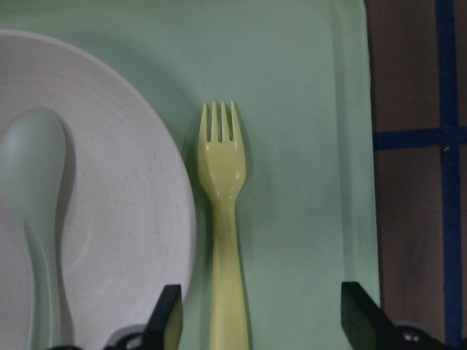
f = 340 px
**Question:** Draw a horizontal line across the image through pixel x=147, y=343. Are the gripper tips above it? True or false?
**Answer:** true

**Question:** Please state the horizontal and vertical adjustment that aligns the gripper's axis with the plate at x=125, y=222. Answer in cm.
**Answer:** 7.5 centimeters to the left; 2.8 centimeters up

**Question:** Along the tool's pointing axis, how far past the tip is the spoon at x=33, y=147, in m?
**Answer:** 0.036 meters

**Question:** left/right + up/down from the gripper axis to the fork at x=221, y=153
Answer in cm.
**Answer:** 2.0 centimeters to the left; 6.7 centimeters up

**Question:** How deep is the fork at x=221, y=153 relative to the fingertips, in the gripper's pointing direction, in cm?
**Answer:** 3.2 centimeters

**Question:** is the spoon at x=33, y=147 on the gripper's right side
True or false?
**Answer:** false

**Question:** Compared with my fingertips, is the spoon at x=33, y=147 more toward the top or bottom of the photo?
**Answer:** top

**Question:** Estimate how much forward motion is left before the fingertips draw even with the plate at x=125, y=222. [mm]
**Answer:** 35 millimeters

